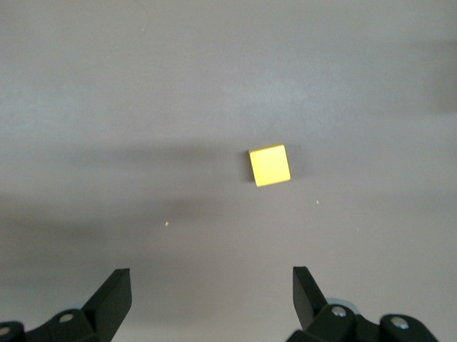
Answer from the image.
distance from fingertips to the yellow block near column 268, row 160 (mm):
237
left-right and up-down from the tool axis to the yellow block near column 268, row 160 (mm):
right: 66 / up: 50
